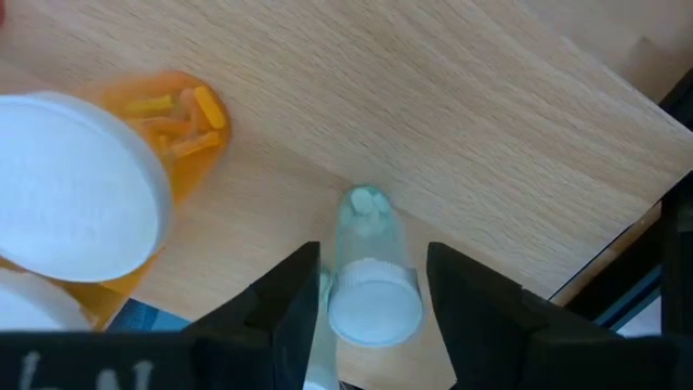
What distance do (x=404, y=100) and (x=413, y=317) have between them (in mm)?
80

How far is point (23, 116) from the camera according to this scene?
0.070 meters

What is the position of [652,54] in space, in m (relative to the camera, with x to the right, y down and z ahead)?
(0.148, -0.067, 0.169)

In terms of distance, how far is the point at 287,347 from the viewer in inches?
2.61

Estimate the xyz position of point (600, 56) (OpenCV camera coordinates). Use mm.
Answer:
(123, -66, 169)

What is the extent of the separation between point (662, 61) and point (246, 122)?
0.654ft

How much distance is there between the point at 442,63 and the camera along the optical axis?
0.128 meters

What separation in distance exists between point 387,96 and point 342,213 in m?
0.049

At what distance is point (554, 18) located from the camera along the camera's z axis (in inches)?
6.35

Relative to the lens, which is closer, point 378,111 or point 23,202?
point 23,202

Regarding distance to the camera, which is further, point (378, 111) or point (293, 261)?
point (378, 111)

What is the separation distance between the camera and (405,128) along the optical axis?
0.459 feet

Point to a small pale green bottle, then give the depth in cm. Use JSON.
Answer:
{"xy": [368, 265], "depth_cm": 9.5}

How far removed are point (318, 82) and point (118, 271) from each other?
0.089 m

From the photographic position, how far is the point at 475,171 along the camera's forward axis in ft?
0.488

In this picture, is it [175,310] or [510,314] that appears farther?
[175,310]

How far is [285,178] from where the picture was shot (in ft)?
0.493

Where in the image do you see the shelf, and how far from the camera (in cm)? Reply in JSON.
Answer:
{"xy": [488, 119], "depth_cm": 13.8}

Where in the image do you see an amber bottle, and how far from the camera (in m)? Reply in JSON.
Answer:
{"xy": [178, 119], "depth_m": 0.124}

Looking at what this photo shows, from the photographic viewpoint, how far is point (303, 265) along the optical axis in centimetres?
8.4
